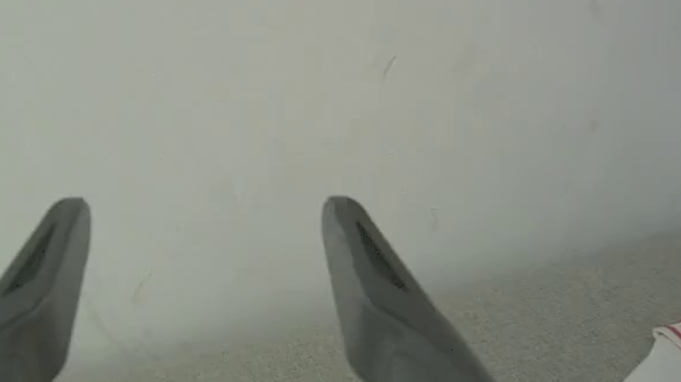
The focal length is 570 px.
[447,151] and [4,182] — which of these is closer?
[4,182]

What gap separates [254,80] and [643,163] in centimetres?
31.8

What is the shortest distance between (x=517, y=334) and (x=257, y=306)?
0.648 feet

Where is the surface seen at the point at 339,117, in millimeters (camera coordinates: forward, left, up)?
(395, 1, 50)

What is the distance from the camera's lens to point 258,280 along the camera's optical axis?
1.454 ft

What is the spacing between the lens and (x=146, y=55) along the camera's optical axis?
332 mm

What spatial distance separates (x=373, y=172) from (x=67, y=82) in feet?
0.720

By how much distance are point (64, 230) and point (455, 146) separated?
0.369 meters

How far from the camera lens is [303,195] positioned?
1.368 ft

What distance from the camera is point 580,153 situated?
1.542 feet

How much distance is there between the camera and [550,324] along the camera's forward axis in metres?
0.341

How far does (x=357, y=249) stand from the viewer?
91 mm

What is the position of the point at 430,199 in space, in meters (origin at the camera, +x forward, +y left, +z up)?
(0.451, -0.065, -0.006)

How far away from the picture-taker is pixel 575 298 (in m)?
0.361

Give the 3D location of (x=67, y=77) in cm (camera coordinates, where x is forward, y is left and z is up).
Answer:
(32.4, 16.5, 6.8)

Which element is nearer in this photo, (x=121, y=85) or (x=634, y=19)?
(x=121, y=85)

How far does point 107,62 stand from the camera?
1.073ft

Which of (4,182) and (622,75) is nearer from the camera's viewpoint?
(4,182)

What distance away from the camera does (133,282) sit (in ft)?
1.352

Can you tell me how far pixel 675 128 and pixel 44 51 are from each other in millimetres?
462

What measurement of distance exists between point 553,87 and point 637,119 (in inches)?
3.21
